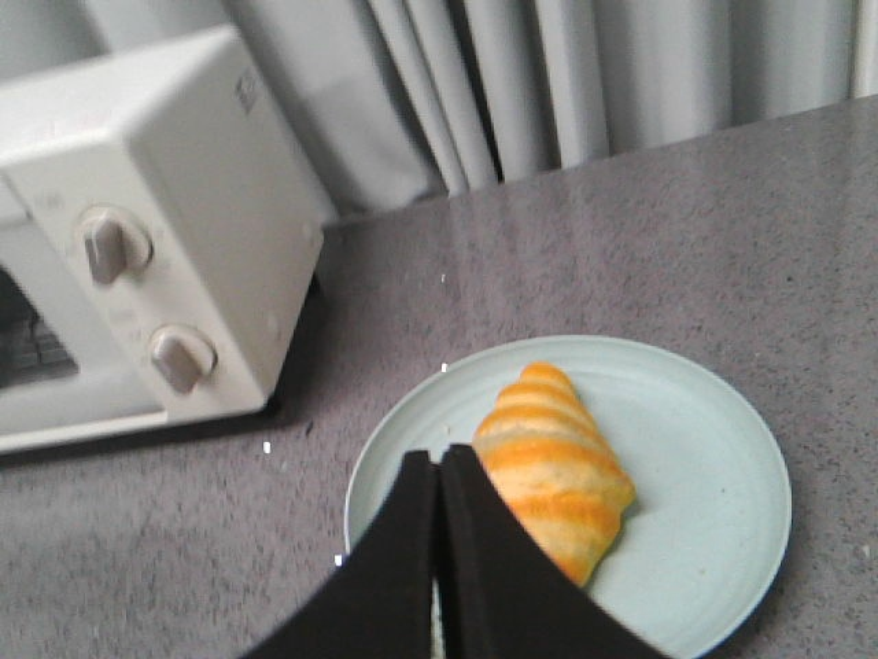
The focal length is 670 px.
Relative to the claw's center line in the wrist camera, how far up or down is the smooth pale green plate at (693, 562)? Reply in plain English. Moving 13.0cm down aligns it.
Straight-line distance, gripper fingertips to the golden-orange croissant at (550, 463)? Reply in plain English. 18.2cm.
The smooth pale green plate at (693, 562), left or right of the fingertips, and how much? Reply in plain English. Maybe 10.8cm to the right.
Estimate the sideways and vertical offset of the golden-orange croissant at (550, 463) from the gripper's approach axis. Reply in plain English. It's 4.8cm to the right and 9.1cm down in the gripper's frame.
